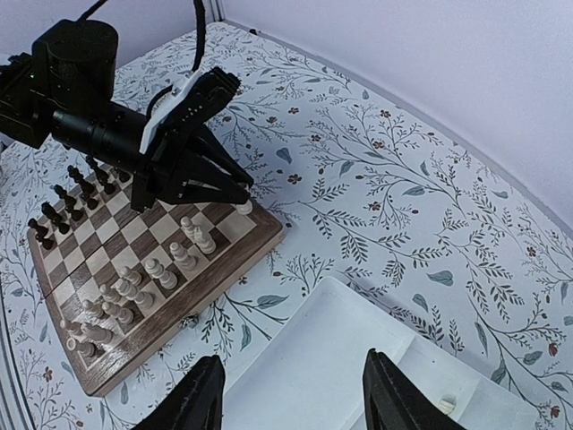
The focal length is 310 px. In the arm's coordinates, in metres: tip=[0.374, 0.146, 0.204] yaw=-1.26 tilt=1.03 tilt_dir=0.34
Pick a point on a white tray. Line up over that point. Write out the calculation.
White tray: pixel (303, 382)
Where the gripper would land: (304, 384)
Gap right in the picture ≈ -0.001 m
Gap up in the picture ≈ 0.001 m
Picture right, in the arm's axes = (cos(yaw), sin(yaw)) = (cos(-1.26), sin(-1.26)) = (0.306, -0.952)
Picture up, in the arm's axes = (-sin(yaw), cos(yaw)) = (0.952, 0.306)
Move = gap right · picture right + gap up · picture up = -0.001 · (0.306, -0.952) + 0.001 · (0.952, 0.306) = (0.001, 0.001) m
Target = tip + move = (0.374, 0.146) + (0.001, 0.001) = (0.375, 0.147) m
Length of the move = √(0.001² + 0.001²) = 0.001 m
Lined up to begin with (within 0.02 m)? 0.001 < 0.02, so yes
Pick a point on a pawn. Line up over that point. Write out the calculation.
Pawn: pixel (92, 308)
Where the gripper would land: (304, 384)
Gap right in the picture ≈ -0.218 m
Gap up in the picture ≈ 0.058 m
Picture right, in the arm's axes = (cos(yaw), sin(yaw)) = (cos(-1.26), sin(-1.26)) = (0.306, -0.952)
Picture up, in the arm's axes = (-sin(yaw), cos(yaw)) = (0.952, 0.306)
Move = gap right · picture right + gap up · picture up = -0.218 · (0.306, -0.952) + 0.058 · (0.952, 0.306) = (-0.011, 0.225) m
Target = tip + move = (0.374, 0.146) + (-0.011, 0.225) = (0.363, 0.371) m
Length of the move = √((-0.011)² + 0.225²) = 0.225 m
Lined up to begin with (within 0.02 m)? 0.225 ≥ 0.02, so no
